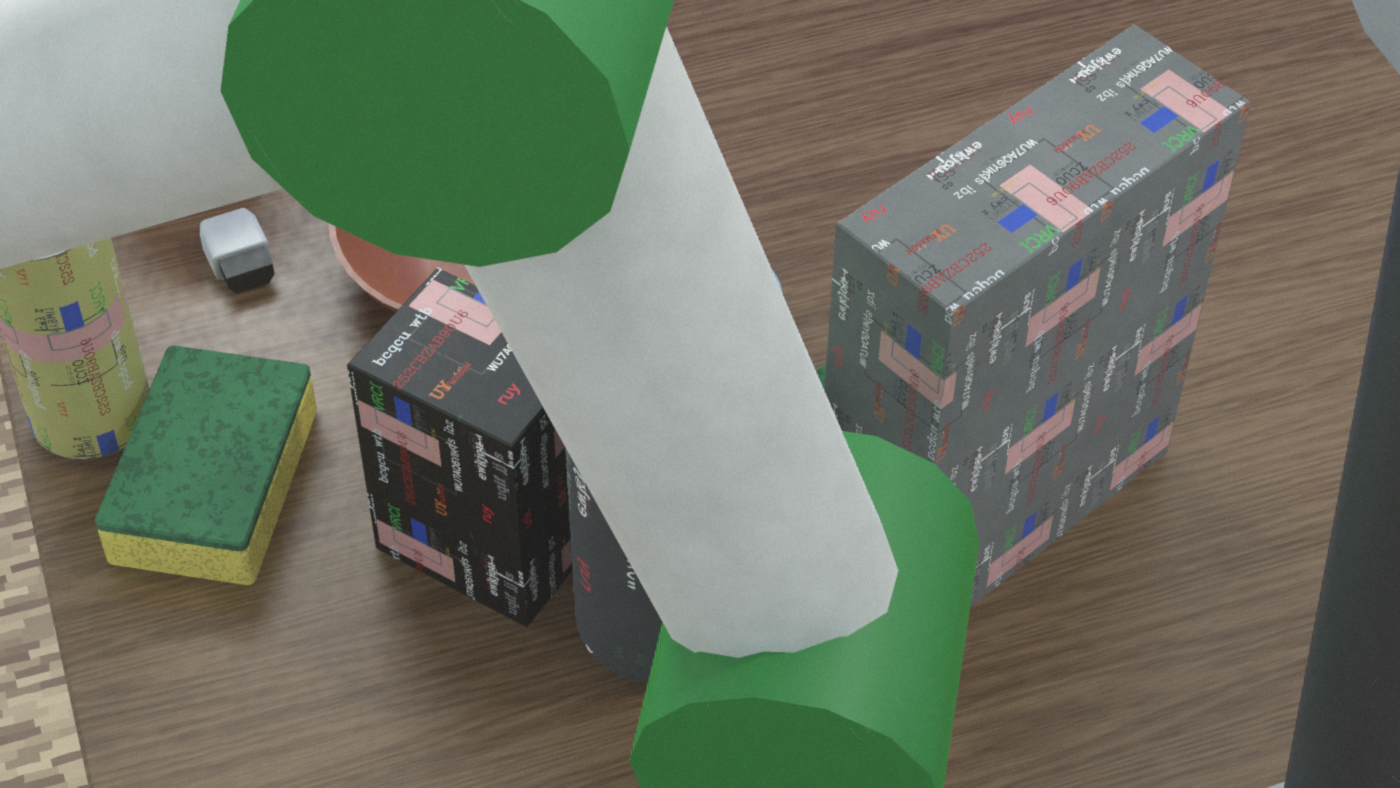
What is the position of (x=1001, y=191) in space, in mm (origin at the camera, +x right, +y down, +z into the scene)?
(108, -72, 888)

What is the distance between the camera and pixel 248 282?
3.713ft

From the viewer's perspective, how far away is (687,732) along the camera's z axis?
0.74 metres

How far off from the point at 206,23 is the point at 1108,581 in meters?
0.55

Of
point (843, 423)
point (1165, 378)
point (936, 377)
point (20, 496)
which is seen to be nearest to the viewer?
point (936, 377)

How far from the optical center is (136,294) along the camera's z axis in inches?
44.75

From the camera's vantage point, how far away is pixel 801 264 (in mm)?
1151

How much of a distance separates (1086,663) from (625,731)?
0.623 ft

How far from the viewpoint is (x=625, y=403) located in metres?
0.65

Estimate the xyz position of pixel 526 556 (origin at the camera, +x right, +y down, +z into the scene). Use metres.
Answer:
(-0.069, 0.065, 0.986)

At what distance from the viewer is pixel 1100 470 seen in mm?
1037

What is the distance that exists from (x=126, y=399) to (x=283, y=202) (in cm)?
15.8

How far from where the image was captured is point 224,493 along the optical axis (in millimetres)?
1025

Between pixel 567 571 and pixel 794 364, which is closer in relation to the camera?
pixel 794 364

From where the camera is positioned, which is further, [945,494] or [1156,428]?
[1156,428]

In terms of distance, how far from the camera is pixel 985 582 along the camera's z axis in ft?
3.35

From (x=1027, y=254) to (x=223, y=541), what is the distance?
35.6 centimetres
